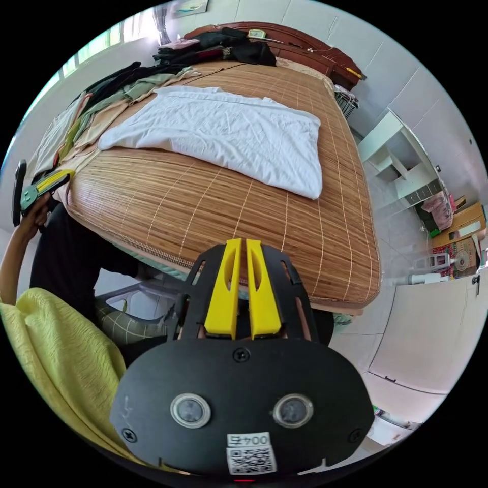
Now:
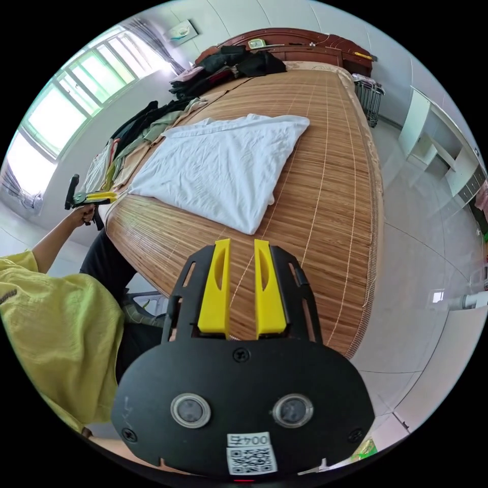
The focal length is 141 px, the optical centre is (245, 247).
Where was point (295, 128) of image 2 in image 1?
[314, 125]
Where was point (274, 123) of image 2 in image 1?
[294, 114]
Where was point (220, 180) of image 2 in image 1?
[264, 150]
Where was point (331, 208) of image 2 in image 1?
[349, 196]
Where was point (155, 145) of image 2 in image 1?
[138, 102]
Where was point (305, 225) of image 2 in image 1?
[339, 206]
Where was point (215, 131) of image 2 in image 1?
[231, 101]
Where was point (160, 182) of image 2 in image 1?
[167, 135]
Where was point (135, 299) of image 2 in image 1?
[109, 302]
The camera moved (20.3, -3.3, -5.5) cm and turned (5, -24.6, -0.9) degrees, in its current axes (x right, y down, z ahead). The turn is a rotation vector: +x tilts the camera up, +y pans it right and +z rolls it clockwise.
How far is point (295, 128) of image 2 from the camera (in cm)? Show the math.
Same point in image 1: (314, 125)
Lens distortion: too large to triangulate
Depth ≈ 27.4 cm
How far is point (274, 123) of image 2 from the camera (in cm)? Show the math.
Same point in image 1: (294, 114)
Lens distortion: too large to triangulate
Depth ≈ 30.4 cm
